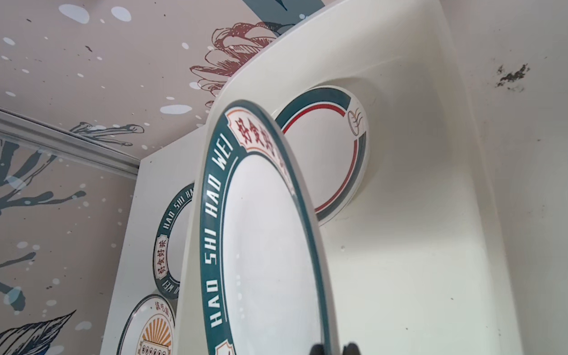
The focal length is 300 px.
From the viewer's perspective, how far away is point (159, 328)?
1.745 ft

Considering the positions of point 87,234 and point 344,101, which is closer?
point 344,101

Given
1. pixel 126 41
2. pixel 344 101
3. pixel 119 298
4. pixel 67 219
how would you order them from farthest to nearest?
pixel 67 219 > pixel 119 298 > pixel 126 41 > pixel 344 101

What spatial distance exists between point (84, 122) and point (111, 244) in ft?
0.863

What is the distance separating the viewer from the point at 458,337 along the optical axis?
0.752ft

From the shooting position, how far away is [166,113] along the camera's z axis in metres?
0.659

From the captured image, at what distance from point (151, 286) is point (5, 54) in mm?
413

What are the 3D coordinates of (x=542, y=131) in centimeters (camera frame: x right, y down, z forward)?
(22.4, -3.8, 23.1)

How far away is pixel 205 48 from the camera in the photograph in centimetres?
50.2

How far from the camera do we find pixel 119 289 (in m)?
0.681

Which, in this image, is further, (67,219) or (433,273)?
(67,219)

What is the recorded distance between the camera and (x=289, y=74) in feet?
1.354

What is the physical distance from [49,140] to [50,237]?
0.620 feet

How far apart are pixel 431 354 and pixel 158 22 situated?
0.512m

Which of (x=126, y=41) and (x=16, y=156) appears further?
(x=16, y=156)

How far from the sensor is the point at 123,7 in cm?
45.6

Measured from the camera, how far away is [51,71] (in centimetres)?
58.0

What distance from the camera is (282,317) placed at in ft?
0.514

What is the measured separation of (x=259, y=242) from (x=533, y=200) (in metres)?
0.225

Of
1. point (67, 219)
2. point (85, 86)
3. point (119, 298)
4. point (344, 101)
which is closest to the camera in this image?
point (344, 101)

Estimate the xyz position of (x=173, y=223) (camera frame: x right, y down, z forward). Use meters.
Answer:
(-0.194, 0.080, 0.596)

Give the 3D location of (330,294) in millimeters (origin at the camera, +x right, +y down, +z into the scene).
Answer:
(13, 30, 81)

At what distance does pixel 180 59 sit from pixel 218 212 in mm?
392
